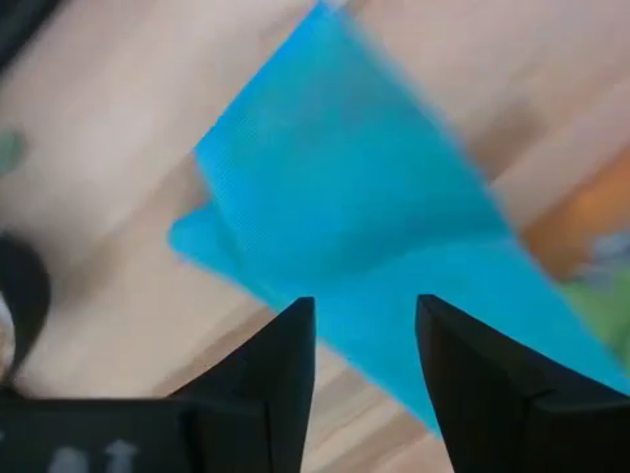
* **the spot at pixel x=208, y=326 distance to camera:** 286 mm
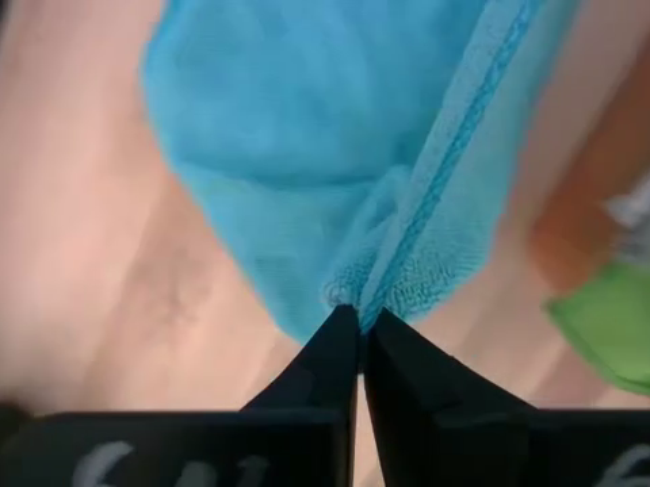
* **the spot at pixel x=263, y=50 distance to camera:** 192 mm
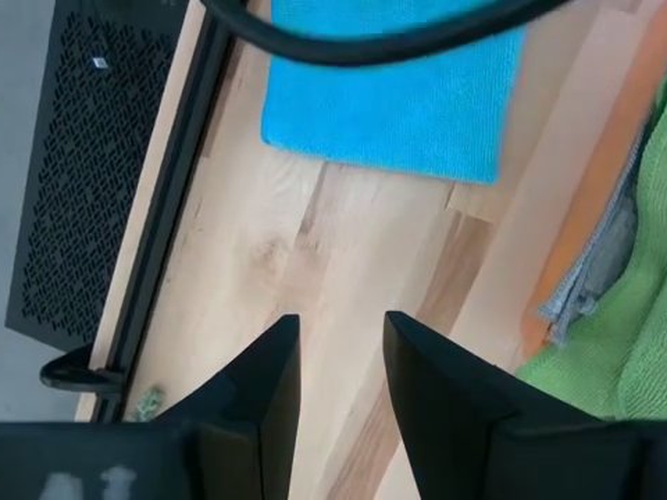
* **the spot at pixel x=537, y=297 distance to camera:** 320 mm
